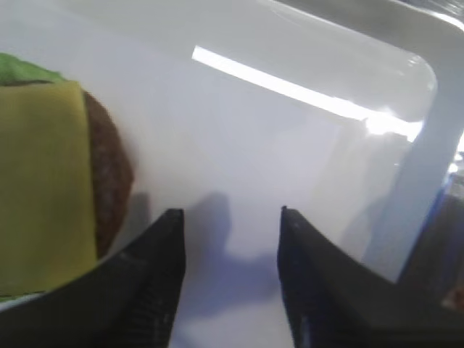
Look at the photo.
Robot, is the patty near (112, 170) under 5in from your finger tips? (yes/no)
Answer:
yes
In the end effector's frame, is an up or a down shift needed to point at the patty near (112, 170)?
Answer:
up
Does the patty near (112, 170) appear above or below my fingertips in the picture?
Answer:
above
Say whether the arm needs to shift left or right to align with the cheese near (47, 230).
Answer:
left
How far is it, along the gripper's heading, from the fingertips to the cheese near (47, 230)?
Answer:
0.8in
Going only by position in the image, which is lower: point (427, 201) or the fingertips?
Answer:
the fingertips
